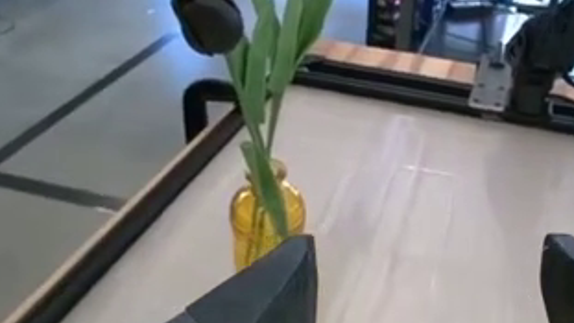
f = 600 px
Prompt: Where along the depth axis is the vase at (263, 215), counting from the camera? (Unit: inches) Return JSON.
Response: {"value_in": 19.6}

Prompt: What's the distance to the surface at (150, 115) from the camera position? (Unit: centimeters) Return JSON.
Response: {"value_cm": 241.4}

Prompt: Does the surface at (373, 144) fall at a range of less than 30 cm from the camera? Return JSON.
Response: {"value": false}

